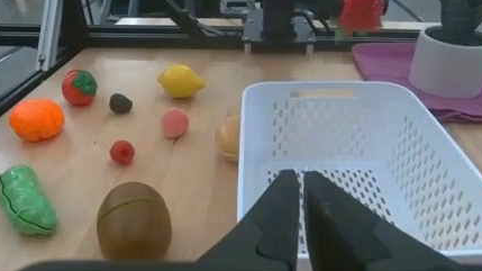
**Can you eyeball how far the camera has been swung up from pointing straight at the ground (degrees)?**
Around 57 degrees

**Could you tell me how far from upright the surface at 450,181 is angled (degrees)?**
Around 4 degrees

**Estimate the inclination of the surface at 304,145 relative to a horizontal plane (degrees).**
Around 82 degrees

